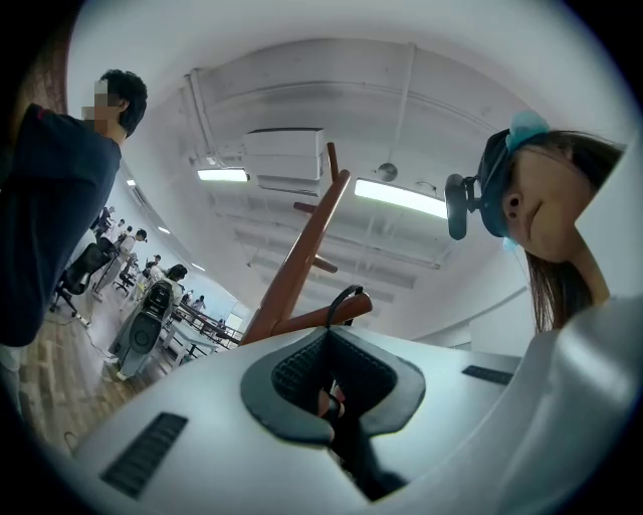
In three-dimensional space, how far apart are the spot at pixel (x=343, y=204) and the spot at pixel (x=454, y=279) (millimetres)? About 2409 millimetres.
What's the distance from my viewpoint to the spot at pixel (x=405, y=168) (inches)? It's 62.7 inches away.
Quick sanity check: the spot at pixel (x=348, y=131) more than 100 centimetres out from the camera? Yes.
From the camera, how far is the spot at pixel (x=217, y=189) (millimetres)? It's about 2909 millimetres away.
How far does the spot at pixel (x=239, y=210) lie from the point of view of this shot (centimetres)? Depth: 323.6 centimetres.
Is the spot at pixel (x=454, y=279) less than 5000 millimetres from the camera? Yes.
